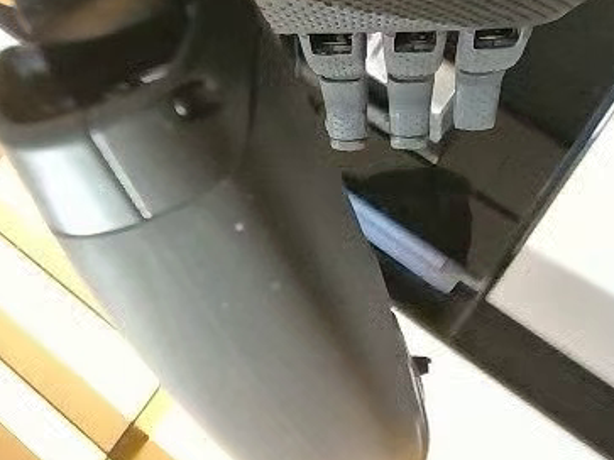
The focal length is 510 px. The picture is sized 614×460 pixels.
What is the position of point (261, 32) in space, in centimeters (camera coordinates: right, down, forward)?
(-0.5, -2.3, 6.2)

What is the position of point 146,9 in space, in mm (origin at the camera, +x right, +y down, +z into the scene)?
(-15, -21, 53)

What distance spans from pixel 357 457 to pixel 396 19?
0.246 feet

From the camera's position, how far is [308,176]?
0.209 ft

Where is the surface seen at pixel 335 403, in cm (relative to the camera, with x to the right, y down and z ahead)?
(0.4, 2.5, 7.3)

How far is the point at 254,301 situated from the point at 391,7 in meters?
0.052

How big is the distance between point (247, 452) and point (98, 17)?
5.9 cm

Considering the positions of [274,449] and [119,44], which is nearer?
[119,44]

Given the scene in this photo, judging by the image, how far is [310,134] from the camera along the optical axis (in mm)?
66

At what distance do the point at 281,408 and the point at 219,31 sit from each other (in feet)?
0.159

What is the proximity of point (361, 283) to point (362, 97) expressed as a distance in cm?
11.9

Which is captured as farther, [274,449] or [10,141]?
[274,449]

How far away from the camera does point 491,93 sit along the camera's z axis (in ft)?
0.544

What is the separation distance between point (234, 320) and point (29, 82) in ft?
0.108

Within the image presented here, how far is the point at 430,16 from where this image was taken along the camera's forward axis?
0.281 ft

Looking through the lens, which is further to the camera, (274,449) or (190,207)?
(274,449)

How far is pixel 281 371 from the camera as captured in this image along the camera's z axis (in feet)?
0.226

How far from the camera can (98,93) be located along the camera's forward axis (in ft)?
0.176

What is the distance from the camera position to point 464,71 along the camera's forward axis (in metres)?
0.157

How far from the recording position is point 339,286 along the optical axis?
0.068m

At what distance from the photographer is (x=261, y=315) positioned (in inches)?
2.53
